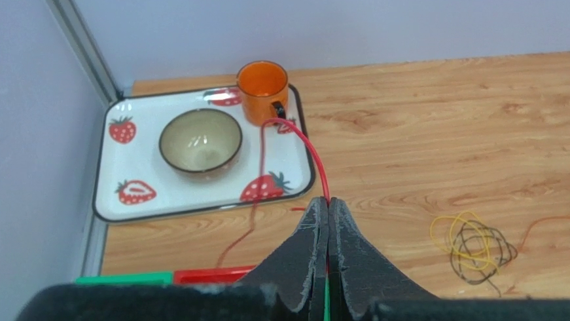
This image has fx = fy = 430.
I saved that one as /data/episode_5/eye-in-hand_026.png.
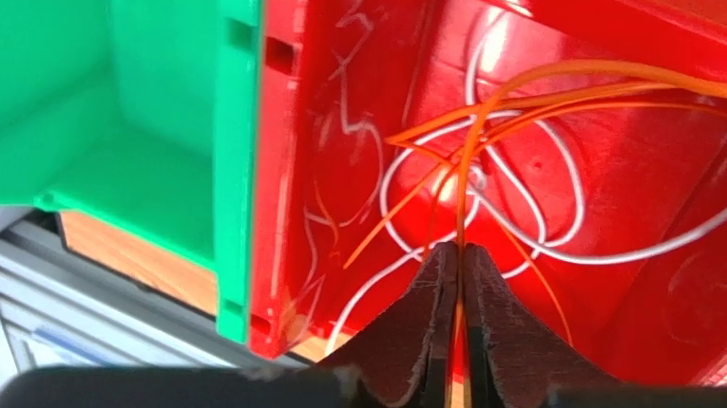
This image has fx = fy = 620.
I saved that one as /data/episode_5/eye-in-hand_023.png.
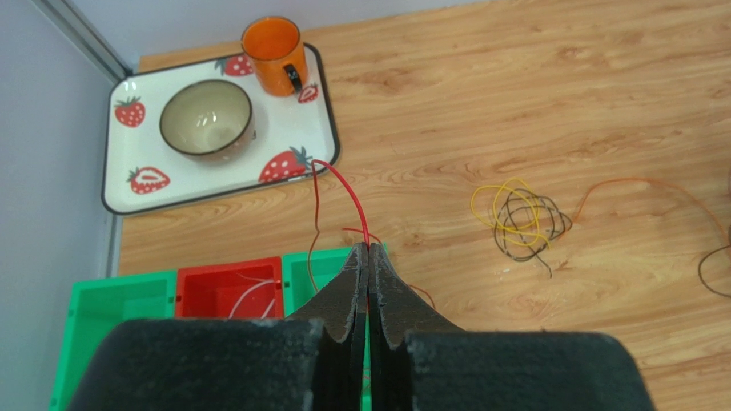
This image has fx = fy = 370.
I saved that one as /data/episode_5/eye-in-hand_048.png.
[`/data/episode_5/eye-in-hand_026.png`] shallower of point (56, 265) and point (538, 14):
point (56, 265)
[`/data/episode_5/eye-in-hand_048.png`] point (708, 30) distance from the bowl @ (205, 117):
839 millimeters
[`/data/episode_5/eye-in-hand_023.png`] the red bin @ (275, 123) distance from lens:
134 millimeters
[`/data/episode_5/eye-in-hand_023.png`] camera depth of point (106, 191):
258 millimeters
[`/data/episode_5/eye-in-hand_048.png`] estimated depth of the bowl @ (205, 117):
553 millimeters
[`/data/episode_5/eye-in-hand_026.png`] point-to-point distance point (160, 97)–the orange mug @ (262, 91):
202 millimeters
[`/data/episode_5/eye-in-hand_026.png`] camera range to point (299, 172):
726 millimeters
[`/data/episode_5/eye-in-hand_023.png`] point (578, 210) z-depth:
203 millimeters
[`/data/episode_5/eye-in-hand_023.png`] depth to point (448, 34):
187 millimeters
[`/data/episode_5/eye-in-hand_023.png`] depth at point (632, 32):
91 millimeters
